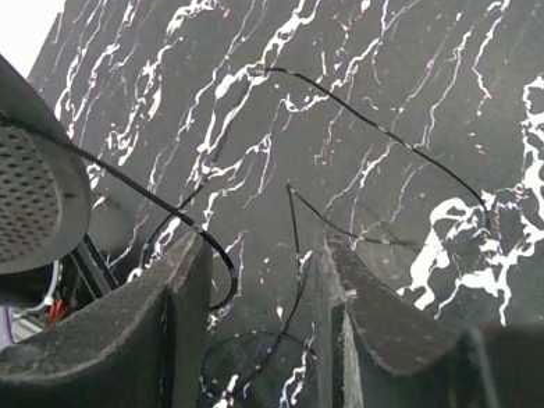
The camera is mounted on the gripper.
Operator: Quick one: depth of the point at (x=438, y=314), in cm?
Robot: Somewhere near 29.9 cm.
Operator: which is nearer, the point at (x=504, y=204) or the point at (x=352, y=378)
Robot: Looks like the point at (x=352, y=378).
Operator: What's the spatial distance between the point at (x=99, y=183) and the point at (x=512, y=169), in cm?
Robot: About 38.3 cm apart.
